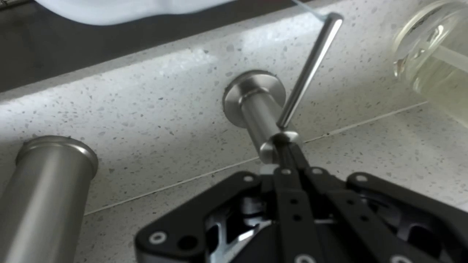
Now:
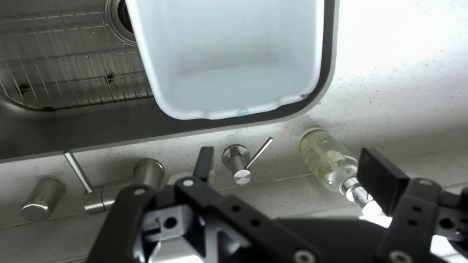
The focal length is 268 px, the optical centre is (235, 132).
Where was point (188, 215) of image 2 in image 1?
on the gripper
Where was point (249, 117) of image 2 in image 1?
out of view
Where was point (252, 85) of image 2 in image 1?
out of view
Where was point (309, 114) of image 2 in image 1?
out of view
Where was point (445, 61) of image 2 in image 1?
out of view
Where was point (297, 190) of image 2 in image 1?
[390, 150]
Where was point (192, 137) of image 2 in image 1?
[138, 67]
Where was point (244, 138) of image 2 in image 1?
[271, 52]
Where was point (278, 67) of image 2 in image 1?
out of view
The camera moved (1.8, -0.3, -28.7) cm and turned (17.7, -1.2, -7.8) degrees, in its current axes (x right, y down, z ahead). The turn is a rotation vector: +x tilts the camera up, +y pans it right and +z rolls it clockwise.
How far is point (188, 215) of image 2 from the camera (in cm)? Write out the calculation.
Match in image 1: it moves with the camera, so can't triangulate
Estimated depth ≈ 11.2 cm
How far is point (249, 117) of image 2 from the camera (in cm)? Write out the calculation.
Match in image 1: out of view, so can't triangulate
Estimated depth ≈ 50.2 cm
